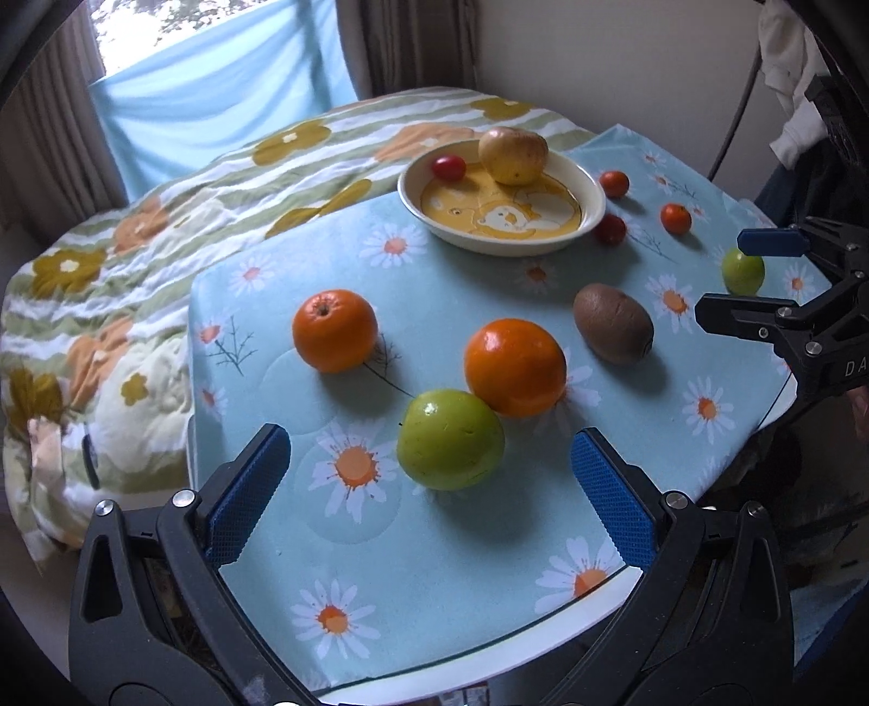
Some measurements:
Input: Determine whether the kiwi or the big orange seen at (514,364) is closer to the camera. Return JSON.
Output: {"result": "big orange"}
Input: Which of these two is further from the camera: the red cherry tomato seen at (448,168), the green apple seen at (451,437)? Return JSON.
Output: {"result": "red cherry tomato"}
Input: Please compute the straight-line distance between the kiwi seen at (614,322) and the red cherry tomato seen at (448,168). Report lengths in centimeters. Return JSON.
Output: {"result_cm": 23.3}
Input: depth from camera for the yellow cartoon bowl
Report lengths in centimeters. Return JSON.
Output: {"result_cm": 30.2}
Input: Give your best guess for how wide the big orange seen at (514,364) is. Report lengths in centimeters. Return JSON.
Output: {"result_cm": 5.6}
